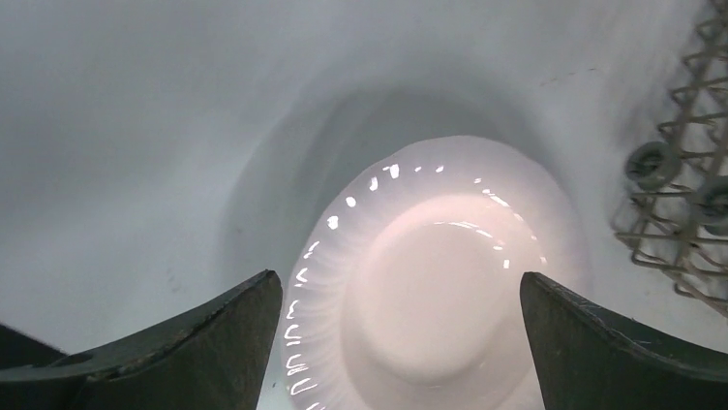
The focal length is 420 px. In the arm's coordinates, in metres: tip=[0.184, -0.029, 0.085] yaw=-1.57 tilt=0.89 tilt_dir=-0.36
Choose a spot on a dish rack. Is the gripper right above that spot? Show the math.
Dish rack: pixel (712, 222)
Spot straight below the gripper: (337, 257)
Gap right in the image ≈ 0.176 m
Gap up in the image ≈ 0.019 m
Image right, in the arm's axes = (cos(yaw), sin(yaw)) = (cos(-1.57), sin(-1.57)) = (0.001, -1.000)
Image up, in the arm's axes = (-sin(yaw), cos(yaw)) = (1.000, 0.001)
Move = gap right × image right + gap up × image up = 0.176 × (0.001, -1.000) + 0.019 × (1.000, 0.001) = (0.019, -0.176) m
Target = tip + move = (0.184, -0.029) + (0.019, -0.176) = (0.203, -0.205) m
Length of the move = √(0.019² + (-0.176)²) = 0.177 m
Lined up (within 0.02 m)? 0.177 ≥ 0.02, so no
